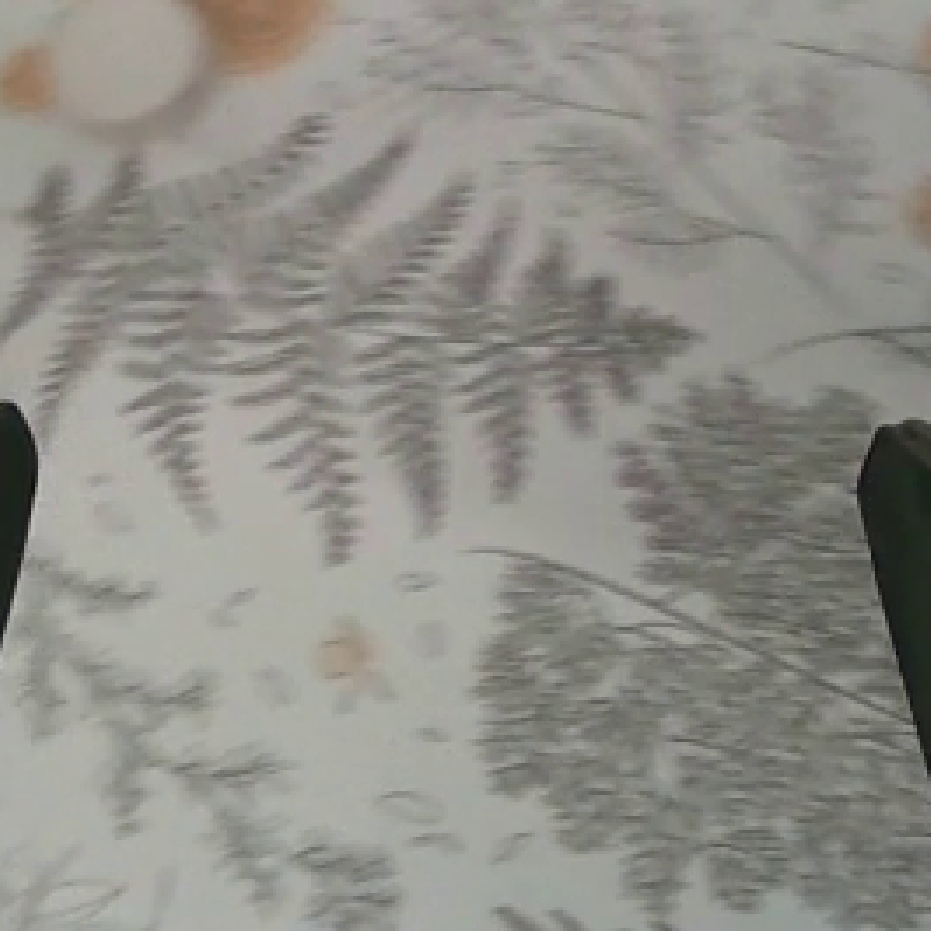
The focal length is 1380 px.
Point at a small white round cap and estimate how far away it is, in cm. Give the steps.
Pixel: (127, 54)
Edges: (55, 66), (204, 45)
Apparent span = sqrt((204 - 55)**2 + (66 - 45)**2) = 150 px
Real span ~ 3.7 cm
Depth = focal length * real span / apparent span = 1380 * 3.7 / 150 = 34.0 cm
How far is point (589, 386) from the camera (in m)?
0.294
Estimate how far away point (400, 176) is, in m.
0.318
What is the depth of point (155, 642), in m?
0.285
